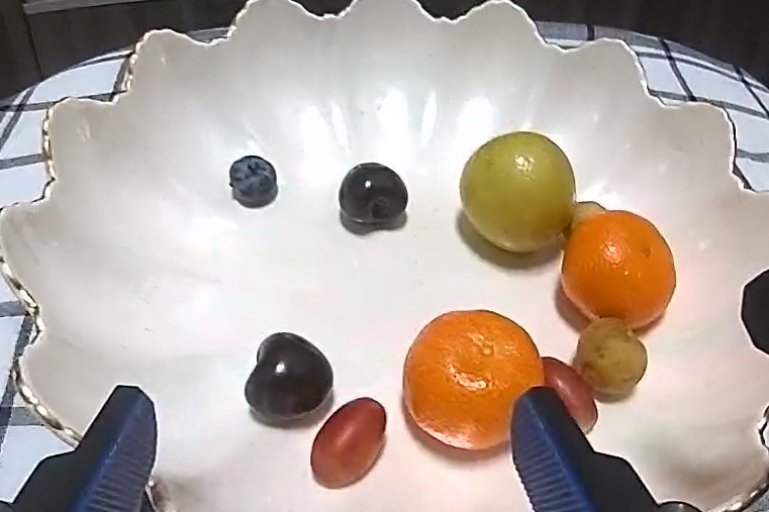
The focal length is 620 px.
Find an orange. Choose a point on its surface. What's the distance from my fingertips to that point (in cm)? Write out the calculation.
Where the fingertips would meet: at (331, 397), depth ≈ 13.1 cm
Orange: at (471, 377), depth ≈ 17.7 cm
Forward = object depth - fingertip depth = 17.7 - 13.1 = 4.6 cm
Right of the fingertips ≈ 4.1 cm
Down from the fingertips ≈ 0.7 cm
Total distance = √(forward² + right² + down²) = √(4.6² + 4.1² + 0.7²) = 6.2 cm
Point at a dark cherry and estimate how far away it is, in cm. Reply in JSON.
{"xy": [288, 377], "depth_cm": 19.0}
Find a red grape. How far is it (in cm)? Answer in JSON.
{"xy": [349, 442], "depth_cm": 17.8}
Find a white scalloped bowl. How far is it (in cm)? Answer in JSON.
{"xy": [160, 254], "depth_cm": 24.3}
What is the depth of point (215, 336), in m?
0.226
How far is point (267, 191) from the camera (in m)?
0.276
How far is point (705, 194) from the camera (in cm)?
23.0
